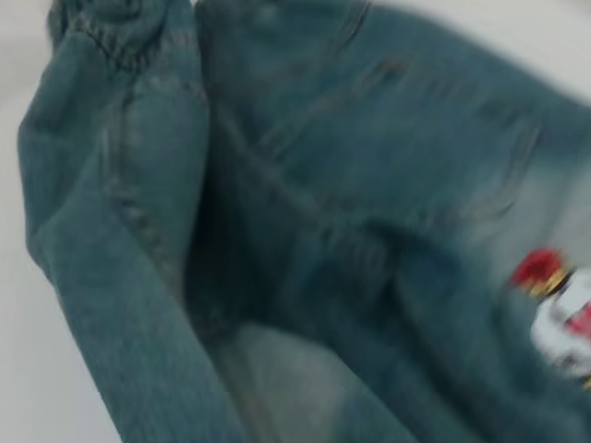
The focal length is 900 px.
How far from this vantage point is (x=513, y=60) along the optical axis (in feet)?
1.755

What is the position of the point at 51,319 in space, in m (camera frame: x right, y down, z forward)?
(-0.115, 0.047, 0.432)

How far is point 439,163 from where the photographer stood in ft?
1.496

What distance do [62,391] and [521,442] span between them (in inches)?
7.79

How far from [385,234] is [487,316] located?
63mm

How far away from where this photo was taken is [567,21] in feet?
1.841

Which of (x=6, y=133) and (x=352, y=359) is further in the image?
(x=6, y=133)

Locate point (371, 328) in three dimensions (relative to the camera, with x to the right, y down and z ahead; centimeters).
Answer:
(3.4, 4.7, 39.8)

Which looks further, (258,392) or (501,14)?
(501,14)

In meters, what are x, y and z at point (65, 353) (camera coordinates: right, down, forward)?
(-0.105, 0.061, 0.416)

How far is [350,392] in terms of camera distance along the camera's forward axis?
36.6 centimetres

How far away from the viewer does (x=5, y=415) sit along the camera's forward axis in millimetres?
394

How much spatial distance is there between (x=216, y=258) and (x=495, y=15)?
263 millimetres

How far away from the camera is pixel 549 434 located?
0.352 meters

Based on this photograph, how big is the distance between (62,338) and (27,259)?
0.201 feet

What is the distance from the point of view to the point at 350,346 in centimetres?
39.2

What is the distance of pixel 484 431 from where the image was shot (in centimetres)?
35.8

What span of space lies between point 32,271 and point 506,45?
304mm

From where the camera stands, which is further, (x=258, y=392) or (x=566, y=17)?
(x=566, y=17)

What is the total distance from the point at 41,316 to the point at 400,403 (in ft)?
0.586

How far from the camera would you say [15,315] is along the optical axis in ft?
1.433
